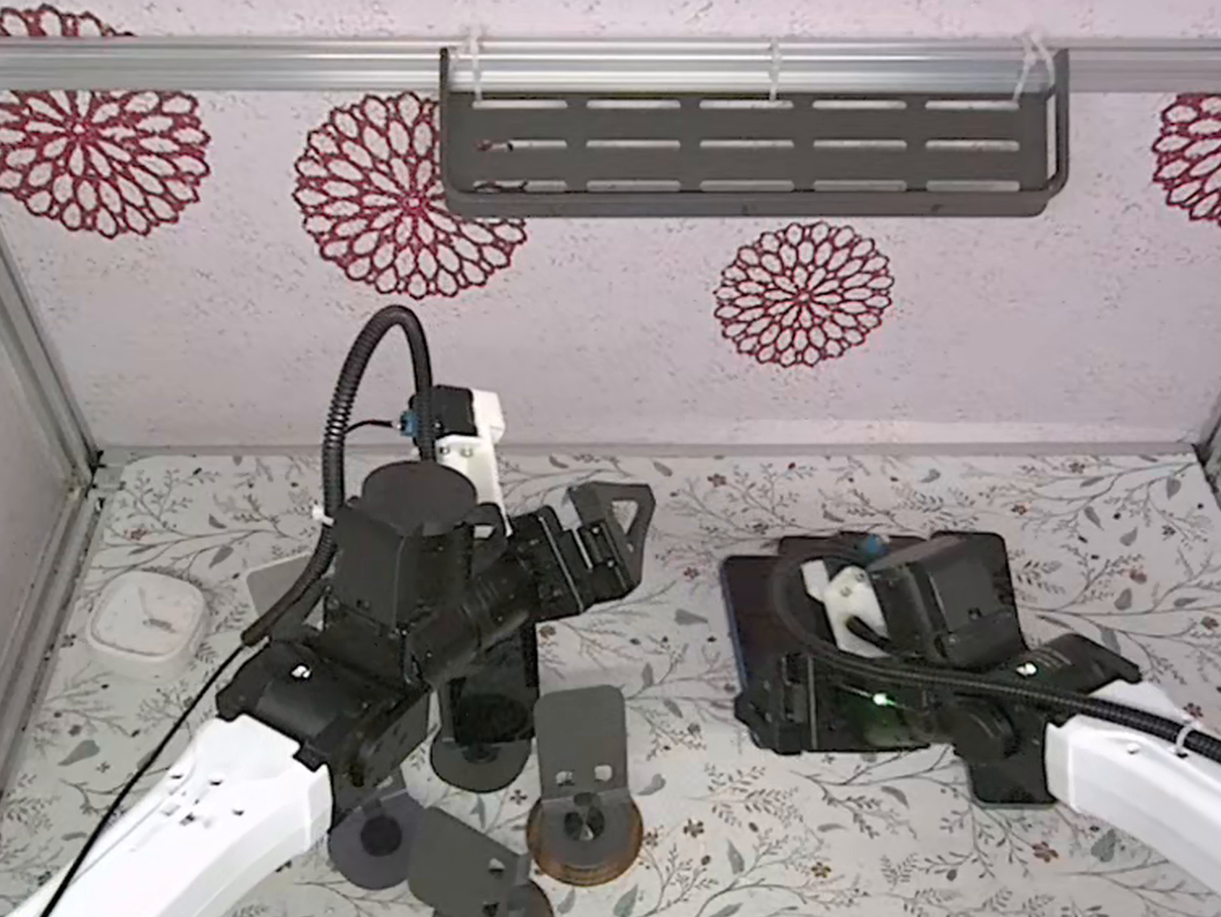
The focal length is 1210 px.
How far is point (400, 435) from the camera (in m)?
0.668
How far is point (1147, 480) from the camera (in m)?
1.229
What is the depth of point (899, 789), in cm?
99.8
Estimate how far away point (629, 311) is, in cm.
116.2
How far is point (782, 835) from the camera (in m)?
0.969
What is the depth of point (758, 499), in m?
1.209
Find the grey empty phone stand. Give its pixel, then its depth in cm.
(371, 851), 95.6 cm
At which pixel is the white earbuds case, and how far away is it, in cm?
(146, 611), 106.7 cm
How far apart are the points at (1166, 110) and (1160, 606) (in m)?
0.436
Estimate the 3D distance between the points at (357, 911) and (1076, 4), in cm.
89.4
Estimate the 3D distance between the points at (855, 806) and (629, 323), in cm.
50.5
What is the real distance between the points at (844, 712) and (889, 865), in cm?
23.7
